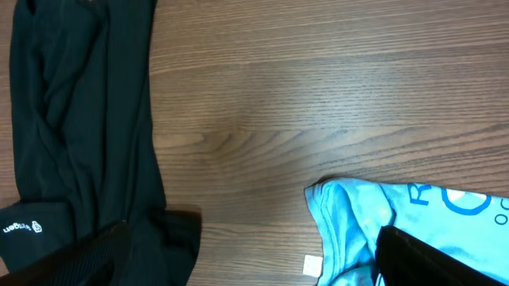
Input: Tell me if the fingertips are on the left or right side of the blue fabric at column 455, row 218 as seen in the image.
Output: Left
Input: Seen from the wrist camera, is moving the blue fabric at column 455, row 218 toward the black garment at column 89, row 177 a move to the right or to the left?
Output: Left
